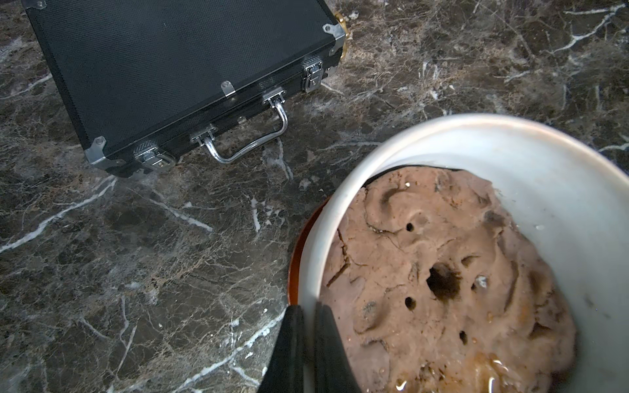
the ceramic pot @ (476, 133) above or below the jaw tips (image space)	above
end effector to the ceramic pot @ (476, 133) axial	5.9 cm
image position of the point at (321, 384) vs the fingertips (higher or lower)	lower
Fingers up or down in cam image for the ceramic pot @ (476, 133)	up
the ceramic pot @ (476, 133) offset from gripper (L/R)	9.2 cm to the right
